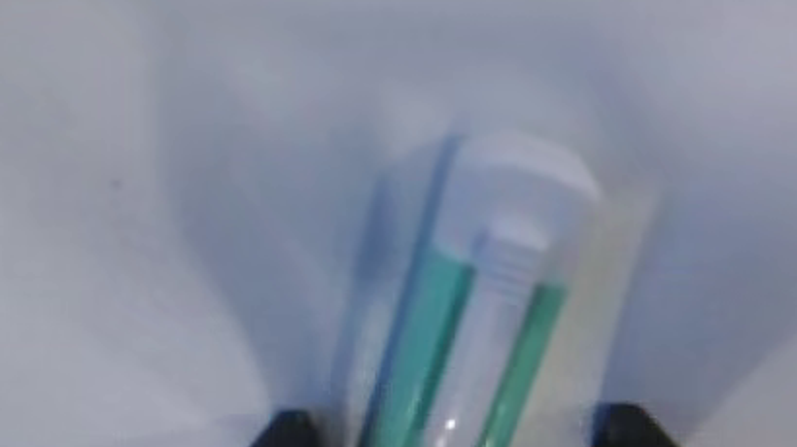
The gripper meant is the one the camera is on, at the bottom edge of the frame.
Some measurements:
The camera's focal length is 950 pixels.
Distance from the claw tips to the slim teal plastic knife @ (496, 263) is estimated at 4 centimetres.
